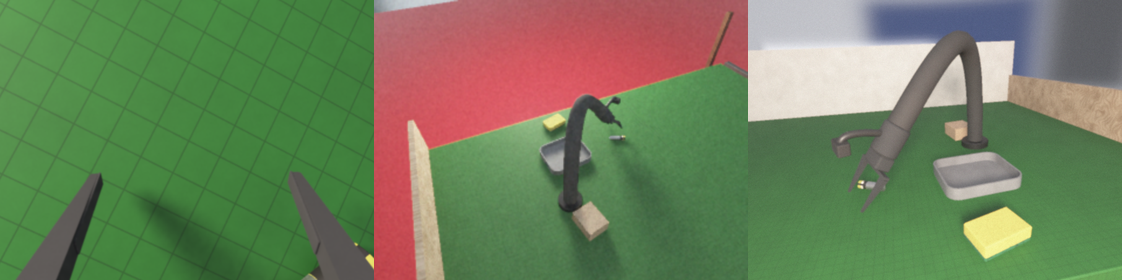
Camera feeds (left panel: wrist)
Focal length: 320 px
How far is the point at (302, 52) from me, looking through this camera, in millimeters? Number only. 140
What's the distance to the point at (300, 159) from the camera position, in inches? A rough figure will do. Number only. 5
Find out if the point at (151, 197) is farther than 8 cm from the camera Yes
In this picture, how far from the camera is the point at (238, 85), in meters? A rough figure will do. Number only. 0.14
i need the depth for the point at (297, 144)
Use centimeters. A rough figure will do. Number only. 14
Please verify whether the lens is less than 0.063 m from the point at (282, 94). No
